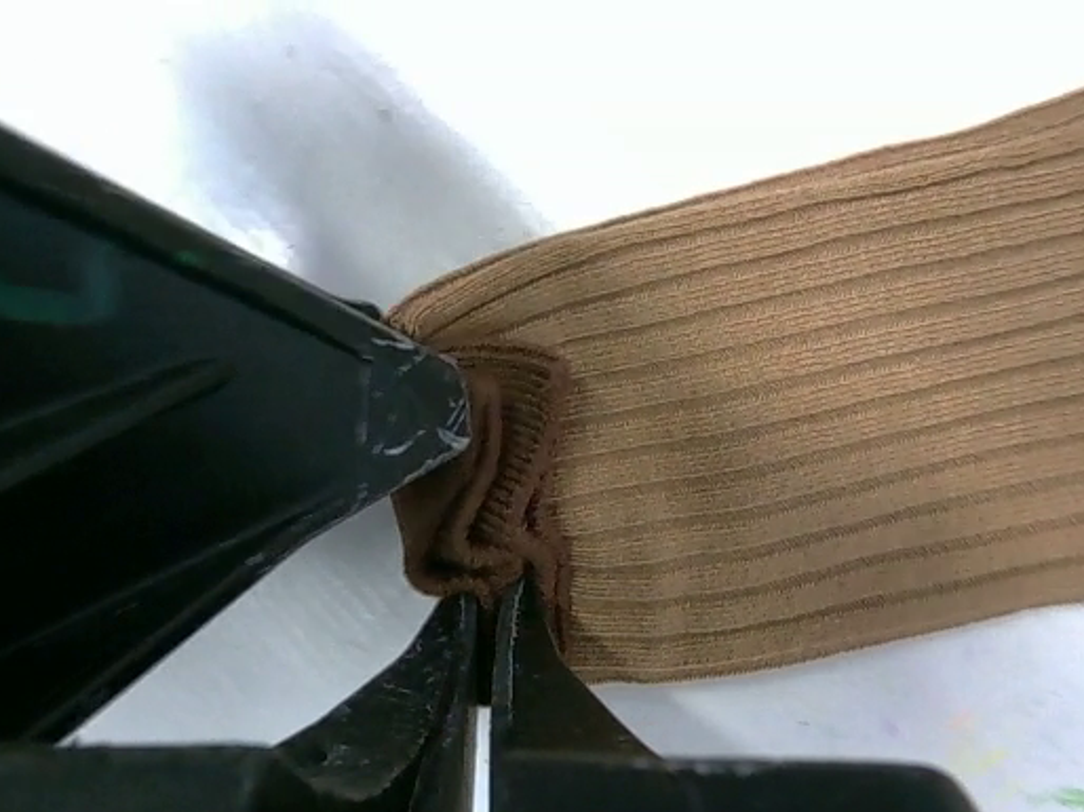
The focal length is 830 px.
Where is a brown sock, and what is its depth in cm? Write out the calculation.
Pixel: (869, 410)
Endpoints: (771, 180), (853, 645)
Size in the image = √((853 - 771)² + (645 - 180)²) = 472 px
Real size ≈ 7.7 cm
Distance = focal length · real size / size in the image = 830 · 7.7 / 472 = 13.5 cm
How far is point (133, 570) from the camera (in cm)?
8.2
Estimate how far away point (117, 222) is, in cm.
7.0
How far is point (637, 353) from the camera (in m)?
0.138
